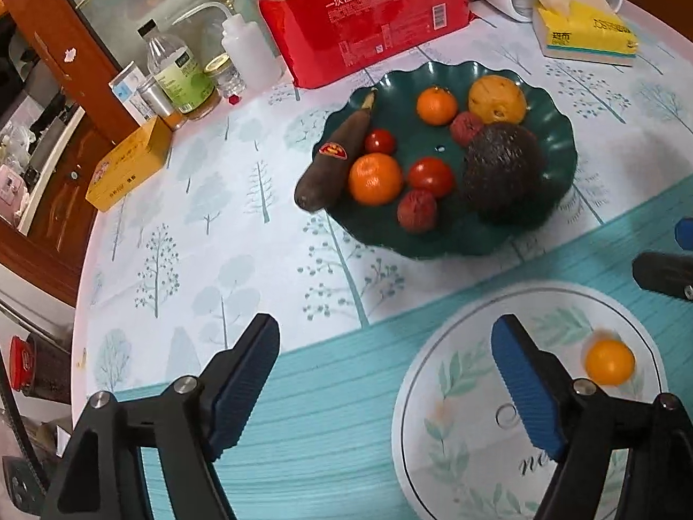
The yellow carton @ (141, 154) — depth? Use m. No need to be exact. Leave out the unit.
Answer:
0.40
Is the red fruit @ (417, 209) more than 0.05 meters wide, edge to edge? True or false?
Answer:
False
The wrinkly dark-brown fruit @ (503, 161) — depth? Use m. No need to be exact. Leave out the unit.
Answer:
0.22
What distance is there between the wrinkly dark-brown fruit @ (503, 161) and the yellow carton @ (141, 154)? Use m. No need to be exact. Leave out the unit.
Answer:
0.50
